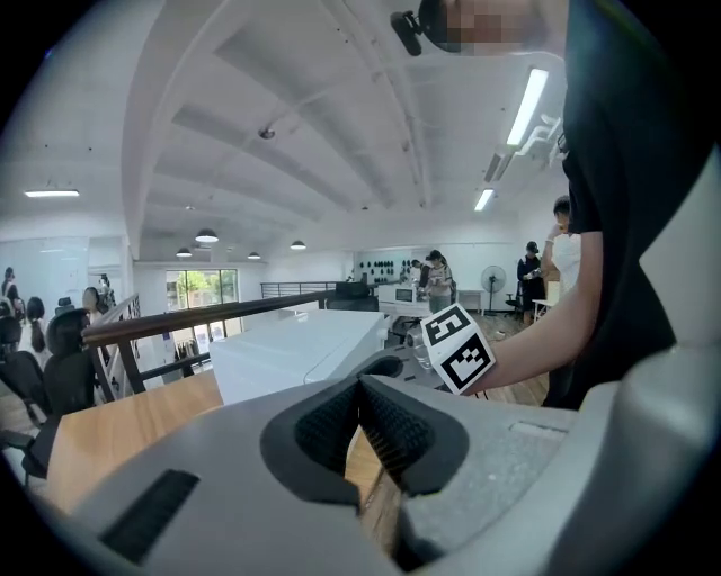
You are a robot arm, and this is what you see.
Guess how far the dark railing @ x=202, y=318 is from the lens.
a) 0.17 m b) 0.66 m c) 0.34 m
b) 0.66 m
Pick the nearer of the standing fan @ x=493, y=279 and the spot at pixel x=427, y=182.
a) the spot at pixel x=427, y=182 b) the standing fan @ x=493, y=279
a) the spot at pixel x=427, y=182
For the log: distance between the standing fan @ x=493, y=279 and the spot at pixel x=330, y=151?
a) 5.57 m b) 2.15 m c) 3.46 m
a) 5.57 m
